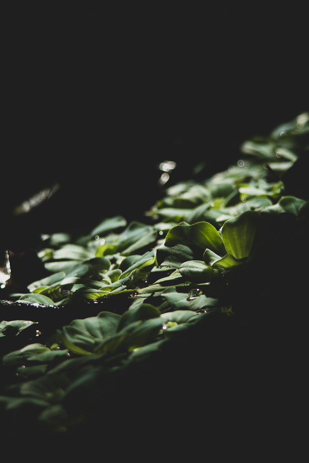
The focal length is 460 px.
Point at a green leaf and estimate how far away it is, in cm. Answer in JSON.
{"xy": [189, 243], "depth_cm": 30.3}
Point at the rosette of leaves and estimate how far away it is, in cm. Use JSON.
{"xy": [93, 265], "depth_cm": 32.7}
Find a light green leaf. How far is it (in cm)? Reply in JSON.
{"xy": [240, 234], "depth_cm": 28.2}
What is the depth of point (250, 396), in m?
0.225
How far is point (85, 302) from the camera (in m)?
0.299
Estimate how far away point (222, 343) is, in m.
0.242
